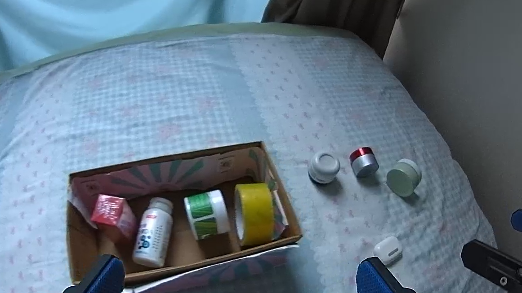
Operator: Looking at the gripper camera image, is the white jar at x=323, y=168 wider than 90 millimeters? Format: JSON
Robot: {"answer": false}
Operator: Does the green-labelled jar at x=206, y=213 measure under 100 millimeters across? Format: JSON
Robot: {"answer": true}
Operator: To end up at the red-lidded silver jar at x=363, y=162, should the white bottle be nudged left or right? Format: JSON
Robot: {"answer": "right"}
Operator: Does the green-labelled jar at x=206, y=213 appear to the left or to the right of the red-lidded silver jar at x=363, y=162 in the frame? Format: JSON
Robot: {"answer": "left"}
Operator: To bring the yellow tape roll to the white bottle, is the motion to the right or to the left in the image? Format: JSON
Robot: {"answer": "left"}
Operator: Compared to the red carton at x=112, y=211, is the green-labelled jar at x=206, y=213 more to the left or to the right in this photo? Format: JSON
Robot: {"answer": "right"}
